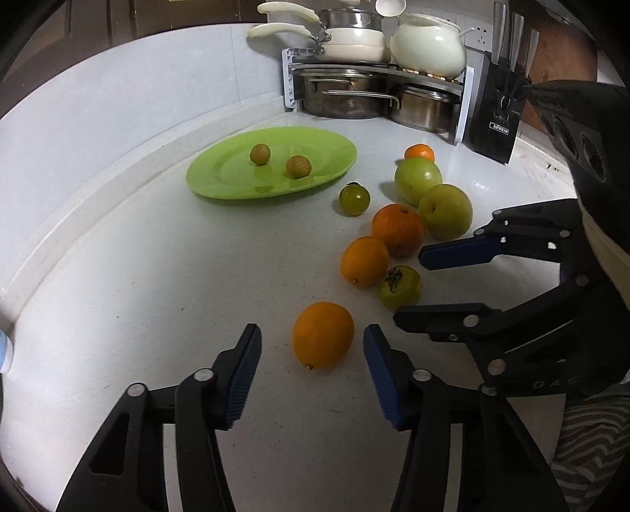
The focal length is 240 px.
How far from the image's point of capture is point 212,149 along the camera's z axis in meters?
0.31

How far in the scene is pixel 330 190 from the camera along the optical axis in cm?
25.0

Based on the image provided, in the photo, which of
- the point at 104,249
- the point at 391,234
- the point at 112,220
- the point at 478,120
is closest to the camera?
the point at 391,234

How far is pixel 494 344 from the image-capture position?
76 millimetres

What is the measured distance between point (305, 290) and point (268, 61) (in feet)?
1.78

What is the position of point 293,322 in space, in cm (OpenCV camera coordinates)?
(-1.2, 3.5, 15.1)

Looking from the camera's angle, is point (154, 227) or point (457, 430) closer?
point (457, 430)

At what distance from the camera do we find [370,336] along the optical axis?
10.7cm

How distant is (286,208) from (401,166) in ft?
0.40

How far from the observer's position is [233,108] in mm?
398

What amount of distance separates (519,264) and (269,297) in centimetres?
23.6

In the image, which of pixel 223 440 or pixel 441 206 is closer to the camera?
pixel 223 440

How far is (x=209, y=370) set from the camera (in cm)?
7.4

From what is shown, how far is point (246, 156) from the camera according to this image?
0.31 meters

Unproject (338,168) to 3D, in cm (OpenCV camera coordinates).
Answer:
(2.9, -11.0, 25.3)

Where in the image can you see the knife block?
(497, 118)

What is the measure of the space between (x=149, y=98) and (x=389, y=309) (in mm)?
437

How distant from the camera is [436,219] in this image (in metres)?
0.17
